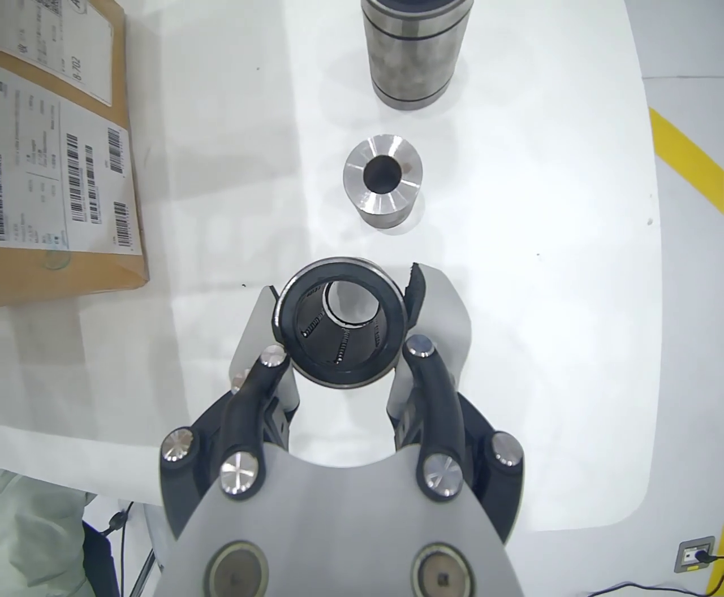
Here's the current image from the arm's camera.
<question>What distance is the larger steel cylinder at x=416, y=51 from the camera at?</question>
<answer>I'd say 11.8cm.</answer>
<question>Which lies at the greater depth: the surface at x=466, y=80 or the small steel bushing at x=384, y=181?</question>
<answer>The surface at x=466, y=80 is further.</answer>
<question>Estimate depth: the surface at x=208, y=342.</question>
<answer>About 20.7cm.</answer>
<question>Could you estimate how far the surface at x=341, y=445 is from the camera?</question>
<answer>Close to 19.3cm.</answer>
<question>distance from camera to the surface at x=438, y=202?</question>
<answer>I'd say 16.9cm.</answer>
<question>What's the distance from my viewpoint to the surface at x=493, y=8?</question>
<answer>15.2cm from the camera.</answer>
